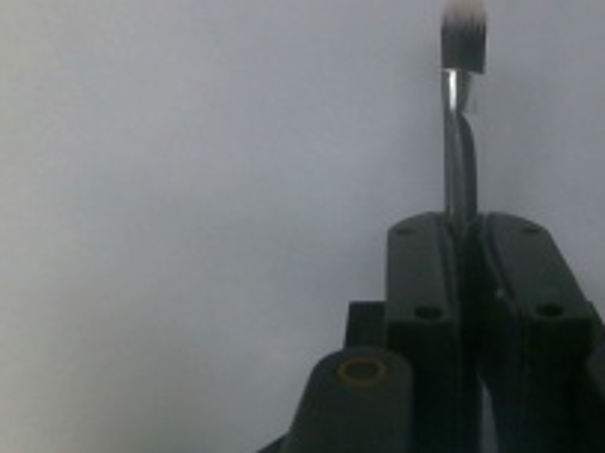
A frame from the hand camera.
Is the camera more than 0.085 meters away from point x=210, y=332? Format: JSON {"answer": true}
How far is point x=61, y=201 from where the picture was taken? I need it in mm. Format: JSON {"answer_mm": 136}
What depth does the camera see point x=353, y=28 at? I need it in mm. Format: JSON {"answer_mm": 122}
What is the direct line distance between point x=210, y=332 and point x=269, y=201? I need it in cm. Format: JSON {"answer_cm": 2.7}
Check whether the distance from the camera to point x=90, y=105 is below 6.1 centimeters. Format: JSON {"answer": false}
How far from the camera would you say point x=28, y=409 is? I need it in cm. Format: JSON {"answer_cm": 13.6}
